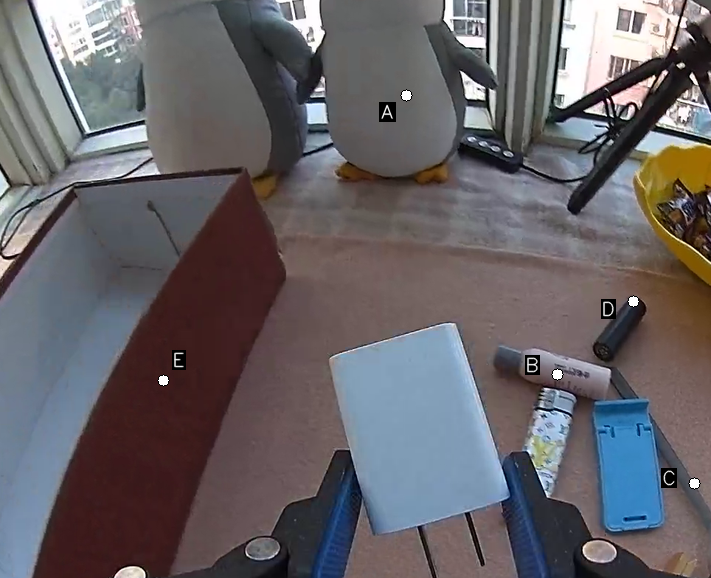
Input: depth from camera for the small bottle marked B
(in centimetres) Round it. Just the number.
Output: 24
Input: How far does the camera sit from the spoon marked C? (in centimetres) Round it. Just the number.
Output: 19
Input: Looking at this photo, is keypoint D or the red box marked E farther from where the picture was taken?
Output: keypoint D
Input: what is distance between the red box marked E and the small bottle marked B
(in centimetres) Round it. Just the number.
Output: 22
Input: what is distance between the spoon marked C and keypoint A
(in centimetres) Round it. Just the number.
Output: 35
